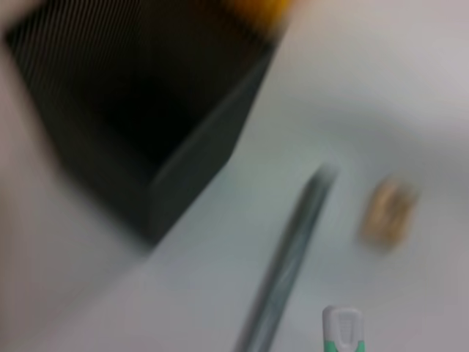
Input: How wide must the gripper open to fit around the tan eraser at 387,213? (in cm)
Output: 2.5 cm
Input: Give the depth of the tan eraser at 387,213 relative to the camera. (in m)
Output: 0.262 m
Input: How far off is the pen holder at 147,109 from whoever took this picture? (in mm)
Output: 262 mm
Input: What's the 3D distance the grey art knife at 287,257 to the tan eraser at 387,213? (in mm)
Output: 67 mm
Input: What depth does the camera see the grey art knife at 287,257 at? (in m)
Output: 0.242 m
